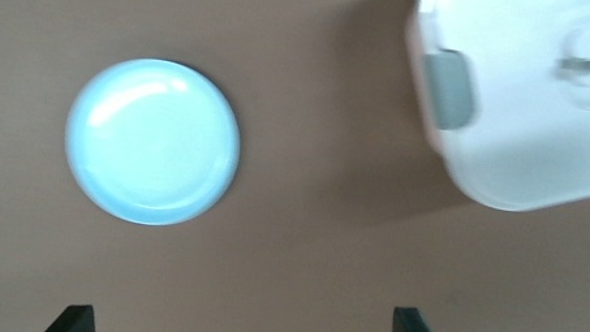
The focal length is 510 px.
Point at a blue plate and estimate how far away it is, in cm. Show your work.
Position in the image: (154, 132)
Opposite edges: (67, 141), (238, 141)
Size in the image = 238 - 67 = 171 px
True size ≈ 19.4 cm
Depth = focal length * true size / size in the image = 510 * 19.4 / 171 = 57.9 cm
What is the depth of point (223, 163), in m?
0.57
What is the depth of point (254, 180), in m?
0.58
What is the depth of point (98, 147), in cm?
57.1
